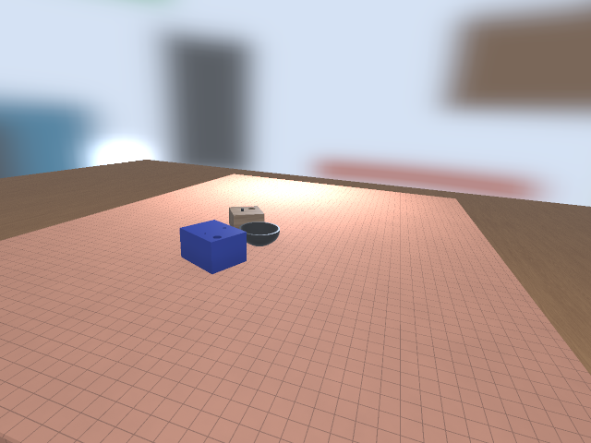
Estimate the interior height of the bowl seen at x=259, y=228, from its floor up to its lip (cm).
3
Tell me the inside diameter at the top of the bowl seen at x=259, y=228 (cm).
9
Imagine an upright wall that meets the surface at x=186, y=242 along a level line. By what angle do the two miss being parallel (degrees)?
0
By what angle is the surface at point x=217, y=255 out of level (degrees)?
90
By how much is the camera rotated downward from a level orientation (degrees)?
18
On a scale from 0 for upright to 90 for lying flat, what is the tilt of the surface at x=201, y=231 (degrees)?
90
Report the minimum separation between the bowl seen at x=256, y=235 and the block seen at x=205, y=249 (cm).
4
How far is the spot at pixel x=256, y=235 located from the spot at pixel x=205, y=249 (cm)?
14
